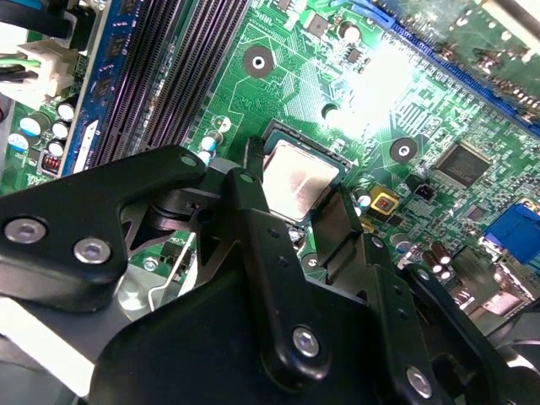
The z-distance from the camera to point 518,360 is 5.3 inches.
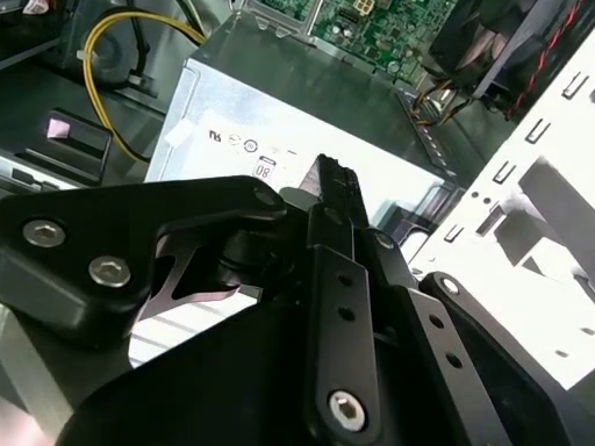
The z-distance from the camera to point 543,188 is 14.8 inches.
